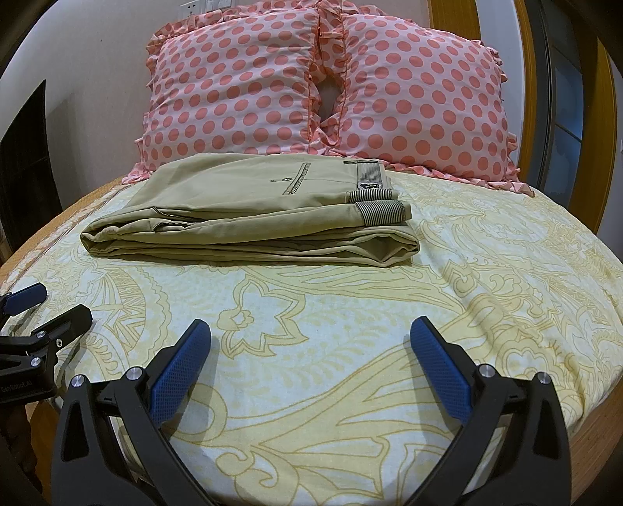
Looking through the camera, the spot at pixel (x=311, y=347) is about 11 centimeters away.
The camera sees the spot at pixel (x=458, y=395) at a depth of 6 centimeters.
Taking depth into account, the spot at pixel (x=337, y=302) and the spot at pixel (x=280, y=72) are 47 centimeters apart.
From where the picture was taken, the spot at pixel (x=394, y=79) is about 35 centimeters away.
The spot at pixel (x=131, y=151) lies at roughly 56 centimeters from the camera.
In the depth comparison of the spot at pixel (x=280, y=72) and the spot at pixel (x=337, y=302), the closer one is the spot at pixel (x=337, y=302).
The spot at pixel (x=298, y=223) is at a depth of 16 centimeters.
